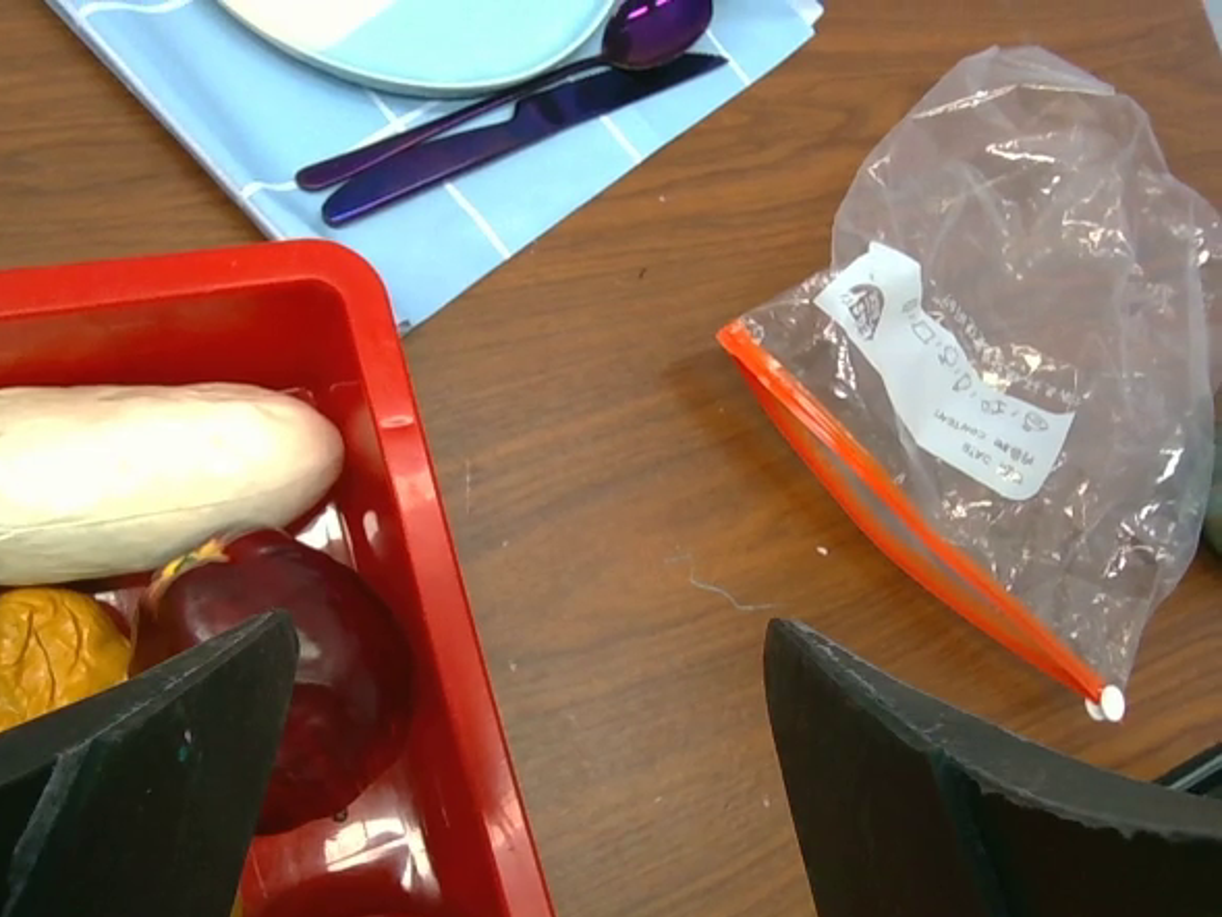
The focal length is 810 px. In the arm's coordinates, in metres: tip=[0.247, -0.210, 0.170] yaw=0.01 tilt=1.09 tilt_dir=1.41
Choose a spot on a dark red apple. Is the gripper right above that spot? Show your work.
Dark red apple: at (347, 720)
Going straight down, the gripper lands at: (448, 655)
Error right in the image ~ -0.025 m
Error up in the image ~ -0.017 m
Image right, in the arm's axes = (cos(yaw), sin(yaw)) = (cos(0.01), sin(0.01)) = (1.000, 0.010)
Image up, in the arm's axes = (-sin(yaw), cos(yaw)) = (-0.010, 1.000)
Move = error right * image right + error up * image up = -0.025 * (1.000, 0.010) + (-0.017) * (-0.010, 1.000) = (-0.025, -0.017) m
Goal = tip + move = (0.247, -0.210) + (-0.025, -0.017) = (0.222, -0.227) m
Length of the move = sqrt((-0.025)**2 + (-0.017)**2) = 0.030 m
Lined up (within 0.02 m)? 0.030 >= 0.02, so no
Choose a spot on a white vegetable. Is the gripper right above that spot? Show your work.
White vegetable: at (25, 486)
Going straight down, the gripper lands at: (448, 655)
Error right in the image ~ -0.113 m
Error up in the image ~ 0.043 m
Image right, in the arm's axes = (cos(yaw), sin(yaw)) = (cos(0.01), sin(0.01)) = (1.000, 0.010)
Image up, in the arm's axes = (-sin(yaw), cos(yaw)) = (-0.010, 1.000)
Move = error right * image right + error up * image up = -0.113 * (1.000, 0.010) + 0.043 * (-0.010, 1.000) = (-0.113, 0.042) m
Goal = tip + move = (0.247, -0.210) + (-0.113, 0.042) = (0.134, -0.168) m
Length of the move = sqrt((-0.113)**2 + 0.042**2) = 0.121 m
Lined up (within 0.02 m)? 0.121 >= 0.02, so no
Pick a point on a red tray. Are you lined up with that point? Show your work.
Red tray: at (283, 316)
Going straight down, the gripper lands at: (448, 655)
Error right in the image ~ -0.051 m
Error up in the image ~ 0.101 m
Image right, in the arm's axes = (cos(yaw), sin(yaw)) = (cos(0.01), sin(0.01)) = (1.000, 0.010)
Image up, in the arm's axes = (-sin(yaw), cos(yaw)) = (-0.010, 1.000)
Move = error right * image right + error up * image up = -0.051 * (1.000, 0.010) + 0.101 * (-0.010, 1.000) = (-0.052, 0.100) m
Goal = tip + move = (0.247, -0.210) + (-0.052, 0.100) = (0.195, -0.110) m
Length of the move = sqrt((-0.052)**2 + 0.100**2) = 0.113 m
Lined up (within 0.02 m)? 0.113 >= 0.02, so no
